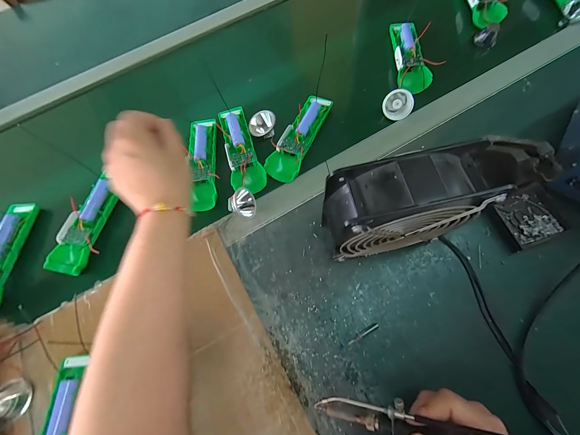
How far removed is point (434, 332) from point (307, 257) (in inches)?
6.78

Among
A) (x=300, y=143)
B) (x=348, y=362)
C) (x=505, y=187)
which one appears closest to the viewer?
(x=505, y=187)

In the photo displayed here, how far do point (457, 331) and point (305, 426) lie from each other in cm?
20.1

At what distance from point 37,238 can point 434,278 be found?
1.908 ft

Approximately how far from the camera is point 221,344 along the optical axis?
1.007 ft

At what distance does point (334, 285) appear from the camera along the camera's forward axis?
33.1 cm

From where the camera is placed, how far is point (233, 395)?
0.285m

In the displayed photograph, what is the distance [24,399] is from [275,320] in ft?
0.968

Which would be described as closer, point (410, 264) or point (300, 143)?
point (410, 264)

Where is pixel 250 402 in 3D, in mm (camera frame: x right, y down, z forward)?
(-43, 202, 282)

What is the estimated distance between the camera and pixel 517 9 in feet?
1.399

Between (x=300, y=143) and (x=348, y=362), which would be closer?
(x=348, y=362)

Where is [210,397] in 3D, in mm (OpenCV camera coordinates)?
(-88, 199, 286)

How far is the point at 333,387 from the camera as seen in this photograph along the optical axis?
289mm

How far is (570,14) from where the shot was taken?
0.359m

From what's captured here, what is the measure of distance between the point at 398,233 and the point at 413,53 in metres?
0.307

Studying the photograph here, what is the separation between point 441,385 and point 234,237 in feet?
0.978

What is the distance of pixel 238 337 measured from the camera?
310mm

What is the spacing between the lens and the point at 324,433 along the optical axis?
272mm

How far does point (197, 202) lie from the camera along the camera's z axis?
37.1 centimetres

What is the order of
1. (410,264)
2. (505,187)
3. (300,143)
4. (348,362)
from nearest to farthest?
(505,187), (348,362), (410,264), (300,143)

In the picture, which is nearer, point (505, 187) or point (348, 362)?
point (505, 187)

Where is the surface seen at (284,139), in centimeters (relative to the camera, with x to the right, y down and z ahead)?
(-0.9, -11.7, 38.6)
